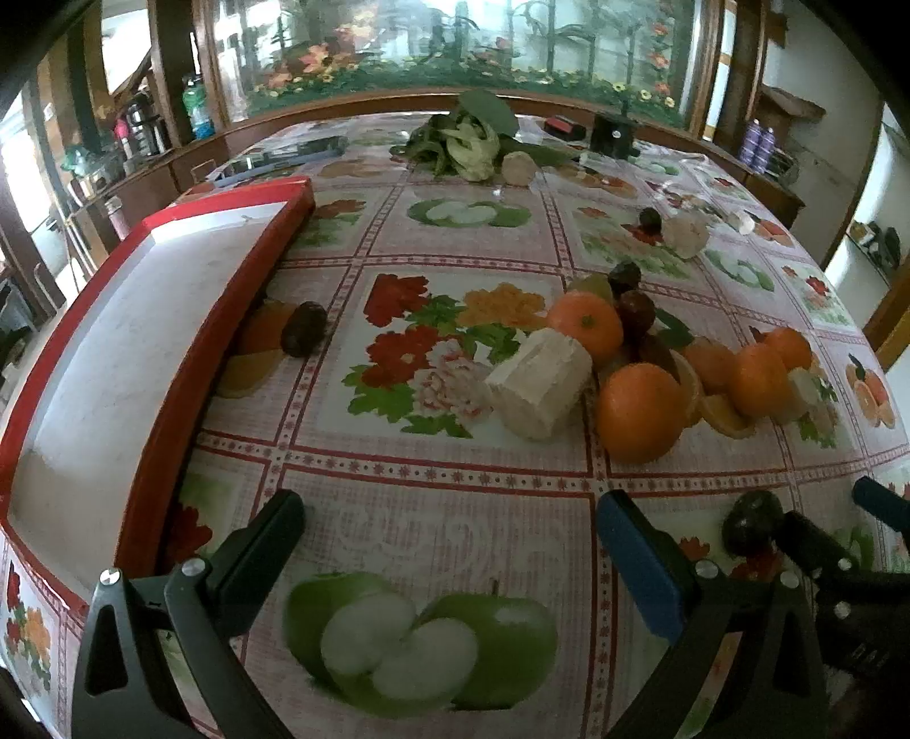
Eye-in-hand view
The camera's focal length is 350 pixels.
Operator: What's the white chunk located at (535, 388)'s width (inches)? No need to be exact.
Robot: 1 inch.
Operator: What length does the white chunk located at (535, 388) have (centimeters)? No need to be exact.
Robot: 4 centimeters.
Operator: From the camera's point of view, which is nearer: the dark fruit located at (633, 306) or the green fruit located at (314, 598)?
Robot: The green fruit.
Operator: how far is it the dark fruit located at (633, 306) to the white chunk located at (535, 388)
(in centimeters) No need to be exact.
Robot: 7 centimeters.
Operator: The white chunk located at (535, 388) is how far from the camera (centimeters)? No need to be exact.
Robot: 11 centimeters.
